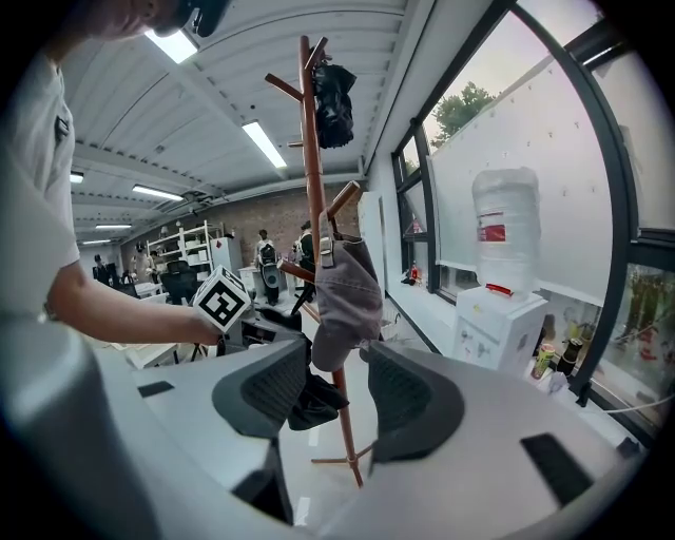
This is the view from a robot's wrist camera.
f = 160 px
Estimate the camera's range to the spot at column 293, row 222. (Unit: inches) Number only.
148.4

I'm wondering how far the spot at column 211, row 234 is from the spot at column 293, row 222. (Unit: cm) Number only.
223.7

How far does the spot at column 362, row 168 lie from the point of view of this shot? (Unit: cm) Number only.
321.6

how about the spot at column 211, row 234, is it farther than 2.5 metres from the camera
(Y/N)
Y.

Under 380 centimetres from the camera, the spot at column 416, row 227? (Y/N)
Y.

